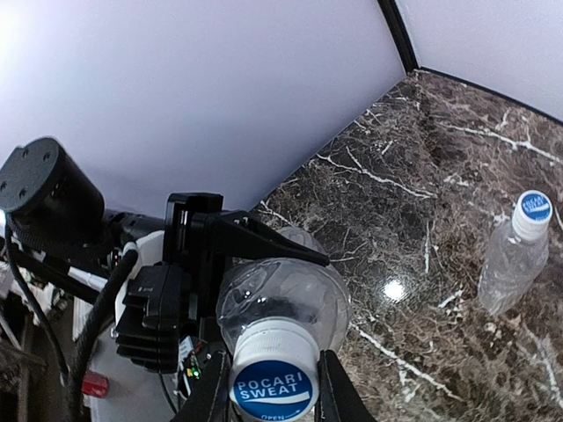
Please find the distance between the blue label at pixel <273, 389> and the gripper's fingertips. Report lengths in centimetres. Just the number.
1.4
